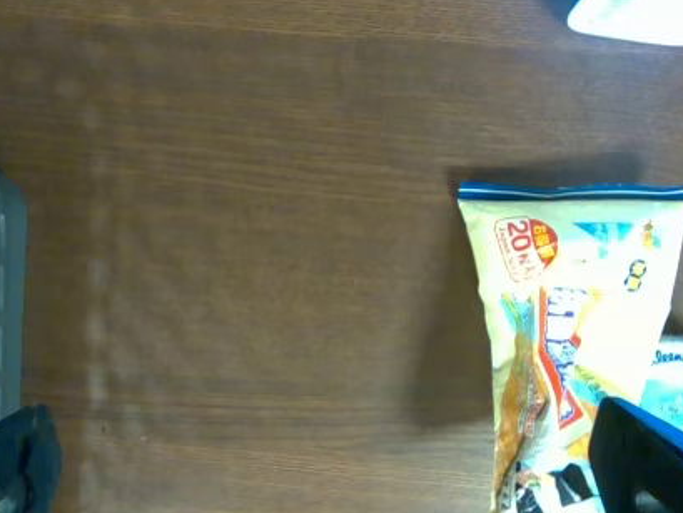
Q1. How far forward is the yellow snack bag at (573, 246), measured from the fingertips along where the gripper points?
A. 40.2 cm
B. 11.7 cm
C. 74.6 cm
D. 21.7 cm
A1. D.

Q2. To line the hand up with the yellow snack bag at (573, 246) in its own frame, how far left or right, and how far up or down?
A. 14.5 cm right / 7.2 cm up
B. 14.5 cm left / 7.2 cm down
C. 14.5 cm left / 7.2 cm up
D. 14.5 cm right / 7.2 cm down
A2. D.

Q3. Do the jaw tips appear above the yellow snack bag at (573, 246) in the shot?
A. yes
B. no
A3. B.

